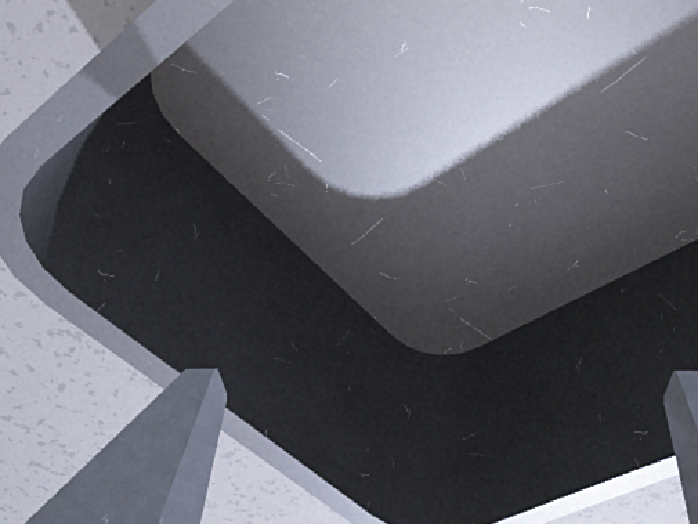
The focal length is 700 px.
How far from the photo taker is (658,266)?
0.217 m

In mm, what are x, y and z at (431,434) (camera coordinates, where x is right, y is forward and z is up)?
(28, 231, -57)

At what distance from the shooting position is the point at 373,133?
20.5 cm

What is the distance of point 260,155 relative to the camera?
216mm

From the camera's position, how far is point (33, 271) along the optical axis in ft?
0.515

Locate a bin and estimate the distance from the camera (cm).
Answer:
[539, 185], 20.8 cm

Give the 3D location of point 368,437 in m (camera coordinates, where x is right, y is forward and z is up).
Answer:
(0.006, 0.217, -0.054)

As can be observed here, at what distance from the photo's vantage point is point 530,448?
20.6 centimetres

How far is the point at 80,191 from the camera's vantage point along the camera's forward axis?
0.561 feet

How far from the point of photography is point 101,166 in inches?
7.08

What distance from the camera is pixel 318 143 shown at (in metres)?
0.210
